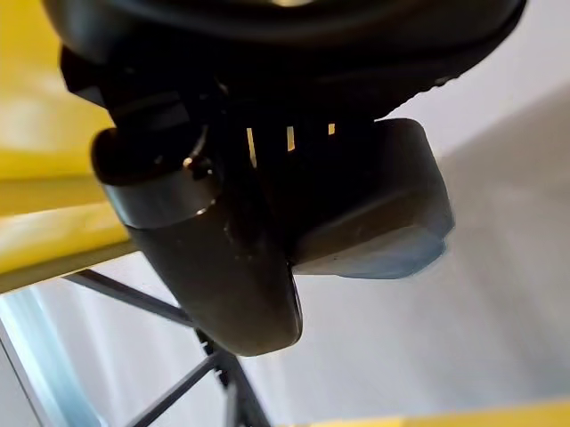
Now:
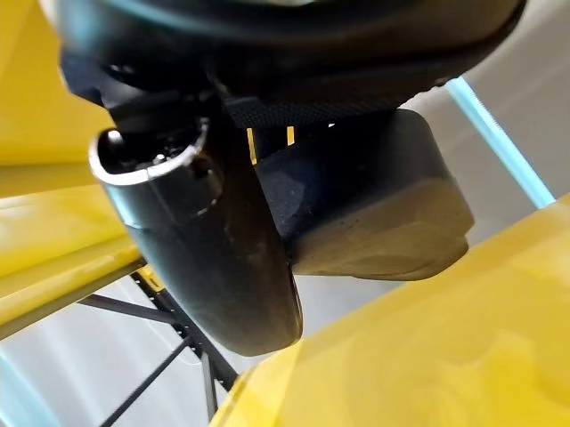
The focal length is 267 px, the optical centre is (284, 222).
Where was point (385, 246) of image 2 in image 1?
moved
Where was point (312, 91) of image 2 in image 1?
on the gripper
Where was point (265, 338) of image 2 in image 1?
on the gripper
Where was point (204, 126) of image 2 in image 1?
on the gripper
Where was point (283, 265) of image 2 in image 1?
on the gripper
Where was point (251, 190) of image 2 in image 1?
on the gripper
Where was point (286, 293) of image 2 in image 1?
on the gripper
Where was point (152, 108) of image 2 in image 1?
on the gripper
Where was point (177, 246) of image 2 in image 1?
on the gripper
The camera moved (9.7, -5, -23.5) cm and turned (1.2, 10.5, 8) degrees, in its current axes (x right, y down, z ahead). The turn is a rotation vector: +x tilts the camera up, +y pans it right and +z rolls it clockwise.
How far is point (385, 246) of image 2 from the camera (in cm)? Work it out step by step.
In image 1: it moved, so can't triangulate
Estimated depth ≈ 9.1 cm
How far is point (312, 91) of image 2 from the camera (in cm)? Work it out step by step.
In image 1: it moves with the camera, so can't triangulate
Estimated depth ≈ 5.2 cm
